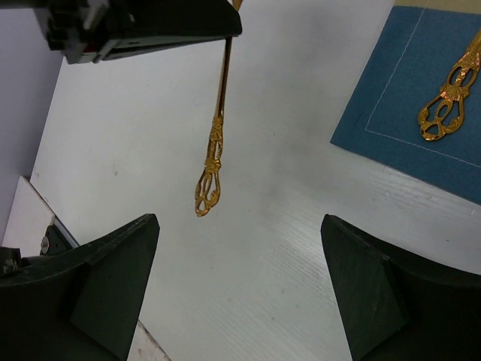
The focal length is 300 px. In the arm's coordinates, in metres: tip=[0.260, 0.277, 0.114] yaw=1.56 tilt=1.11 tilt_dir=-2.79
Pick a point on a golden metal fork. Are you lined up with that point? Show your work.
Golden metal fork: pixel (453, 92)
Spot straight below the gripper: (319, 220)
Offset right in the picture ~ 0.096 m
Offset up in the picture ~ 0.081 m
Picture right, in the arm's axes = (cos(yaw), sin(yaw)) = (cos(1.56), sin(1.56)) = (0.011, 1.000)
Picture up, in the arm's axes = (-sin(yaw), cos(yaw)) = (-1.000, 0.011)
Move = offset right * picture right + offset up * picture up = 0.096 * (0.011, 1.000) + 0.081 * (-1.000, 0.011) = (-0.080, 0.097) m
Goal = tip + move = (0.260, 0.277) + (-0.080, 0.097) = (0.180, 0.374) m
Length of the move = sqrt((-0.080)**2 + 0.097**2) = 0.126 m
Lined up (within 0.02 m)? 0.126 >= 0.02, so no
